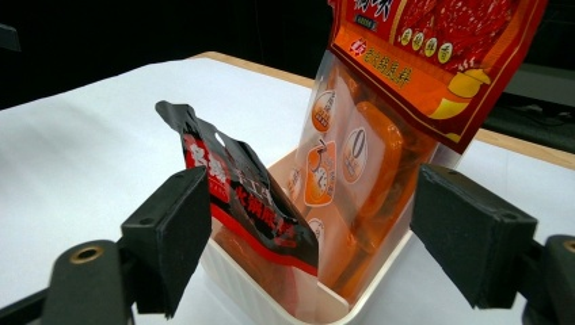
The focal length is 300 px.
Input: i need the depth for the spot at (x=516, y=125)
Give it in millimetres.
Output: 1655 mm
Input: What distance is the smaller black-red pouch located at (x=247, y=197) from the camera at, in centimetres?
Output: 14.2 cm
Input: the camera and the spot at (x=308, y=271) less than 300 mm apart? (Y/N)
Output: Y
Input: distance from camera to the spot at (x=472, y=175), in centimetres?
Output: 34.8 cm
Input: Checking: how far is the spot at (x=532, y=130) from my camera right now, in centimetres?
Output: 161.1 cm
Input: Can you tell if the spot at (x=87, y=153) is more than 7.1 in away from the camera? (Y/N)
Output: Y
